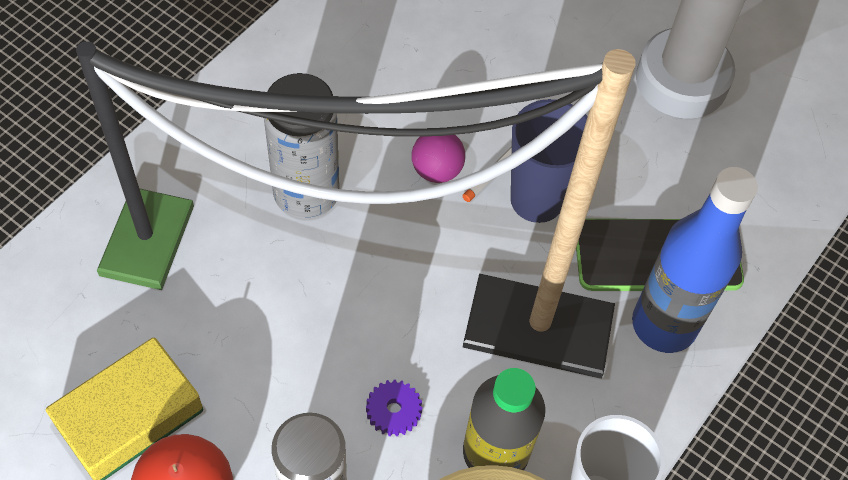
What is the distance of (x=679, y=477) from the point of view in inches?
72.47

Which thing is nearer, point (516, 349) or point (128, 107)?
point (516, 349)

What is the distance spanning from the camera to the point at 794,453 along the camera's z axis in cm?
186.9

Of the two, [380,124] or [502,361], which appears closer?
[502,361]

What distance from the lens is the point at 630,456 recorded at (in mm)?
924

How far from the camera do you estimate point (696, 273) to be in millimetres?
915

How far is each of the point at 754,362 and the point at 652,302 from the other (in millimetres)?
1031

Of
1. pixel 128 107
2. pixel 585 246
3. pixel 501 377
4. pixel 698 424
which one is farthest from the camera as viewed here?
pixel 128 107

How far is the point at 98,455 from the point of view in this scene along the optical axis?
930 mm

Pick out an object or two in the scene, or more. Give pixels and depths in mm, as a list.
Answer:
- ball (438, 157): 1073 mm
- jar (303, 149): 982 mm

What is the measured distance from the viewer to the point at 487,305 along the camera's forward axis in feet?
3.396

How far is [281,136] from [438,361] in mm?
237

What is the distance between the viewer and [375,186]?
1.108 metres

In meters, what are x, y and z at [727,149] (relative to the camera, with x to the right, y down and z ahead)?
(0.296, -0.088, 1.148)

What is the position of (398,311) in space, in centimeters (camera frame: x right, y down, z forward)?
(-2.3, 6.4, 104.5)

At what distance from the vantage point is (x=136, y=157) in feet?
3.648

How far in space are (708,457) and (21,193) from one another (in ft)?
4.056

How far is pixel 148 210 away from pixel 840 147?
668 mm
